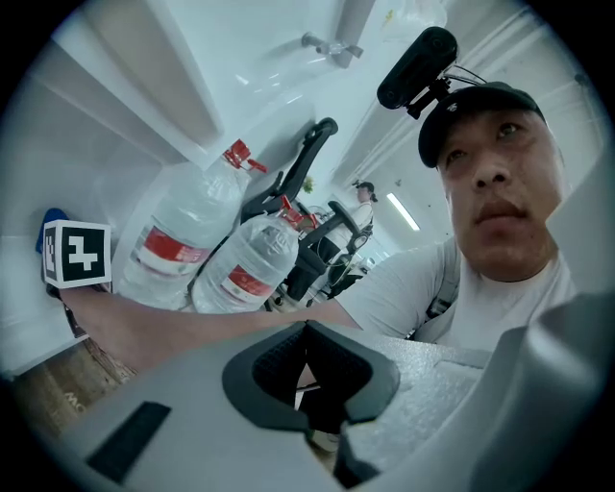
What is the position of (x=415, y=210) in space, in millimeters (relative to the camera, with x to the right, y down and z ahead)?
(2759, -890, 3149)

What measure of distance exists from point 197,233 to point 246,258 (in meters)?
0.177

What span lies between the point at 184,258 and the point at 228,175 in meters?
0.226

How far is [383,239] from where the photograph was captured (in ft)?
14.318

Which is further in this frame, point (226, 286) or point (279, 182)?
point (279, 182)

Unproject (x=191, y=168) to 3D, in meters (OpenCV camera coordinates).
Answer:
(-0.223, -0.149, 0.217)

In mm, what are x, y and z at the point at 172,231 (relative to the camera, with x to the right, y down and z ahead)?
(-285, -31, 241)

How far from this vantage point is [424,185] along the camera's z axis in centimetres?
249.0

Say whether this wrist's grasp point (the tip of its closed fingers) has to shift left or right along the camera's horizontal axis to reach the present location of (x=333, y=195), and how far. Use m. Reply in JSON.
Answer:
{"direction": "right", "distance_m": 0.827}

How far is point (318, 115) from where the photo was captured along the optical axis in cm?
79.9

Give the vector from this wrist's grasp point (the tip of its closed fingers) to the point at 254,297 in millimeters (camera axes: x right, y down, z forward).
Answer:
(-194, 128, 367)

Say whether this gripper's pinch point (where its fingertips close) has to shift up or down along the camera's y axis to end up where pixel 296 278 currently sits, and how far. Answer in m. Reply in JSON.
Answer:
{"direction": "down", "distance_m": 0.298}

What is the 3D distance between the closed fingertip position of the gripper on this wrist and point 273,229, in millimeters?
392

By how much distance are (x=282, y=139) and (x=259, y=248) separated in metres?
0.714

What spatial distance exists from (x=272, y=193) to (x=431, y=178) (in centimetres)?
323.2

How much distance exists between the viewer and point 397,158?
245.3 cm

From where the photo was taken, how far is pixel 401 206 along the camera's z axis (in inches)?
127.84

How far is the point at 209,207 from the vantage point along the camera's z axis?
0.281 metres

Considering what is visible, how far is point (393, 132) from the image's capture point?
176.1 centimetres

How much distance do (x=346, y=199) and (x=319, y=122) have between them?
376.7cm

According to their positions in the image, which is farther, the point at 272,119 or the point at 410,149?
the point at 410,149

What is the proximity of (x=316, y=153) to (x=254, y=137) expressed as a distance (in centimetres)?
32.3

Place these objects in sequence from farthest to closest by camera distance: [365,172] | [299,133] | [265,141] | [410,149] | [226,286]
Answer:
[365,172] > [410,149] > [299,133] > [265,141] > [226,286]

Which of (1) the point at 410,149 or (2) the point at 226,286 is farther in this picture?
(1) the point at 410,149

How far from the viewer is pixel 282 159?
3.096 feet

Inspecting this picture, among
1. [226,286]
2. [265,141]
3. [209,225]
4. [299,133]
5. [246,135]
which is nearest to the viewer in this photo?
[209,225]

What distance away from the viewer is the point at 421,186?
8.381 ft
